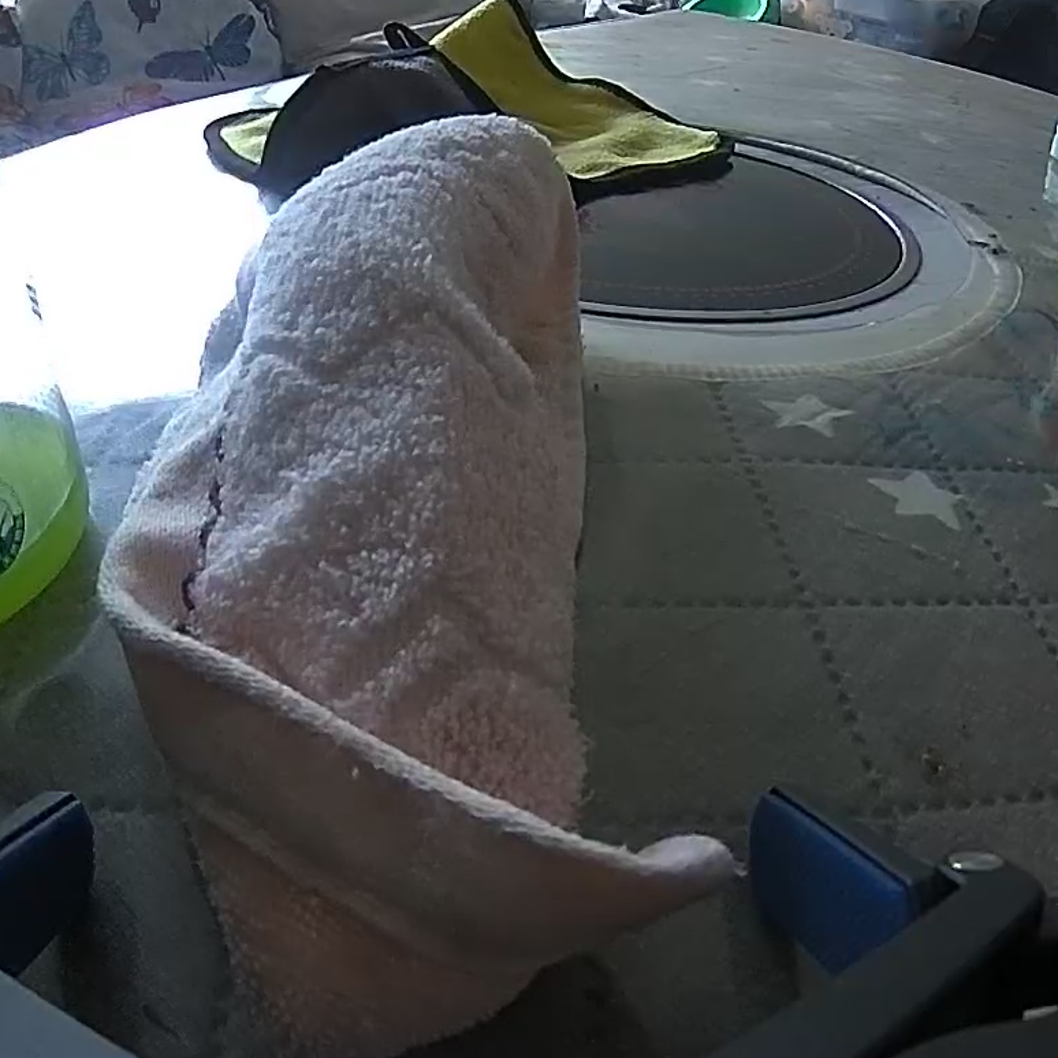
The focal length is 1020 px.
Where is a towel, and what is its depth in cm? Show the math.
Position in the image: (405, 485)
Edge pixels: (125, 660), (578, 549)
Size in the image = √((578 - 125)² + (660 - 549)²) = 466 px
True size ≈ 7.1 cm
Depth = focal length · true size / size in the image = 1020 · 7.1 / 466 = 15.5 cm
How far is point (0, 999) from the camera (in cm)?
6.5
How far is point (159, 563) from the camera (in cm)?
16.6
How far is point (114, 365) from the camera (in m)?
0.301
